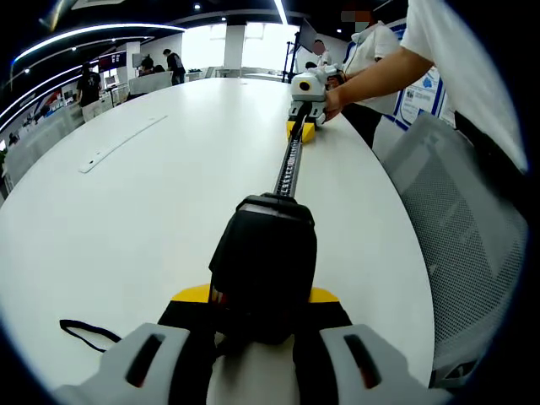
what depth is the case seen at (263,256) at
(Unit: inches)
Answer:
2.9 in.
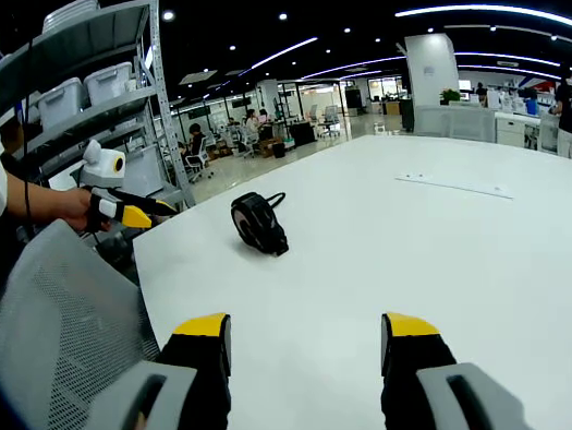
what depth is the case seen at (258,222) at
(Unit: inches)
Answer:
13.2 in.
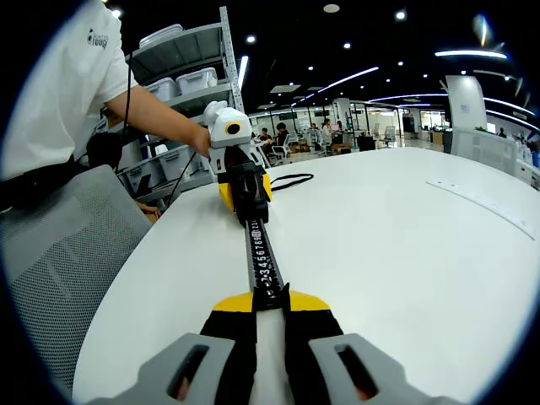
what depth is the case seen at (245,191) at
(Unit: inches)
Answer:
9.0 in.
